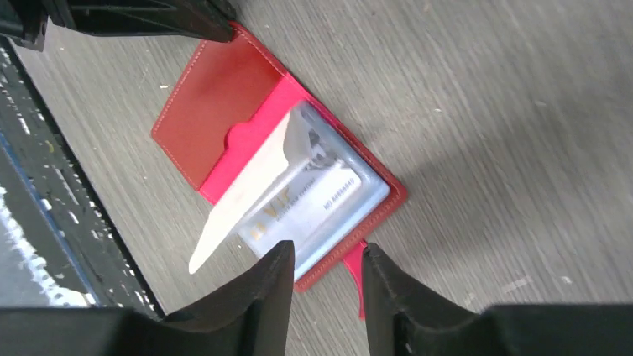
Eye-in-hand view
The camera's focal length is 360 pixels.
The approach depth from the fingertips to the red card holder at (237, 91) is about twelve centimetres.
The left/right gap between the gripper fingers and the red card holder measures six centimetres to the left.
